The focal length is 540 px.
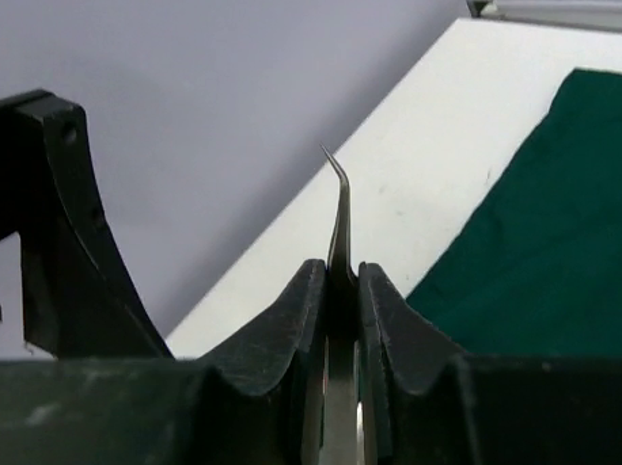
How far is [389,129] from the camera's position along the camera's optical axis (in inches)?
22.68

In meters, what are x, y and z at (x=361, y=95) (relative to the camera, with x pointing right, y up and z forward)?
(0.062, 0.165, 0.633)

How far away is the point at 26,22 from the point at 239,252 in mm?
310

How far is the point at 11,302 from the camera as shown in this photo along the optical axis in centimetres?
50.8

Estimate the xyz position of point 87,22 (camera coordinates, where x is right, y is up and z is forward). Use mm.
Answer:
(-190, 180, 454)

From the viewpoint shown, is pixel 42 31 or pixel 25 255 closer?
pixel 25 255

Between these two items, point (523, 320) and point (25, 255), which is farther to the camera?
point (523, 320)

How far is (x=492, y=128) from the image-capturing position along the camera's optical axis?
0.49 meters

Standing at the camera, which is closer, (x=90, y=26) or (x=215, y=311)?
(x=90, y=26)

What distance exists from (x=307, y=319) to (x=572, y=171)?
373 mm

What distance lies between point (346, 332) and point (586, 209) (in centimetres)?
32.1

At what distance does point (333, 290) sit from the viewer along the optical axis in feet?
0.44

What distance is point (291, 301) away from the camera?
11.1cm

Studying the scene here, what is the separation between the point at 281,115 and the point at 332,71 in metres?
0.08

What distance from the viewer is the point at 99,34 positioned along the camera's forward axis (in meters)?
0.46

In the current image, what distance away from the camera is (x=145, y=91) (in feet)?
1.65

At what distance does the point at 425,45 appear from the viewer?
656mm

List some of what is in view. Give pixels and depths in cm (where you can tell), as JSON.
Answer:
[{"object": "curved-tip tweezers", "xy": [342, 216]}, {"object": "green cloth", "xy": [618, 216], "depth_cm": 36.4}]
